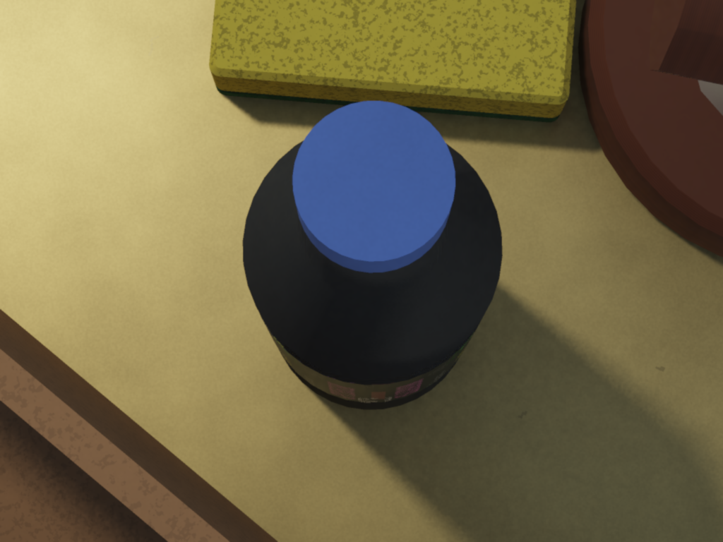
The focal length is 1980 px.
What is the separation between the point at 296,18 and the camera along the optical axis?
1.886ft

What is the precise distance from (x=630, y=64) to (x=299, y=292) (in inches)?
6.94

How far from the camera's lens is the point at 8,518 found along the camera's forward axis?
0.584 meters

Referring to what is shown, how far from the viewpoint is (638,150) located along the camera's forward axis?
1.855 feet

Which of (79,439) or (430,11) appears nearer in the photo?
(79,439)

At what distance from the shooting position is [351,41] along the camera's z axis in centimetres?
57.4

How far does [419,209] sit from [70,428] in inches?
4.01

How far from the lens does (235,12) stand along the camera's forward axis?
57.5 centimetres

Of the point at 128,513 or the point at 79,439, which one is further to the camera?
the point at 128,513

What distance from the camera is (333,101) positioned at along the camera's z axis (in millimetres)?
597

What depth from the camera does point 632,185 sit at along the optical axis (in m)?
0.587

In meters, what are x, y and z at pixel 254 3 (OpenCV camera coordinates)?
(-0.031, -0.078, 0.576)

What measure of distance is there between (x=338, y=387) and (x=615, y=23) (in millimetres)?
142

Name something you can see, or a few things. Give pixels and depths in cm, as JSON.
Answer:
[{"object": "bottle", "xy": [372, 255], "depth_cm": 36.3}]

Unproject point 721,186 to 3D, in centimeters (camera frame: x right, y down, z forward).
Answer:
(10.2, -2.4, 56.3)

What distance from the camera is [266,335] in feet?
1.946

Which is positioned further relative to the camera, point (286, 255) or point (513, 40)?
point (513, 40)

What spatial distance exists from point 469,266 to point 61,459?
197mm
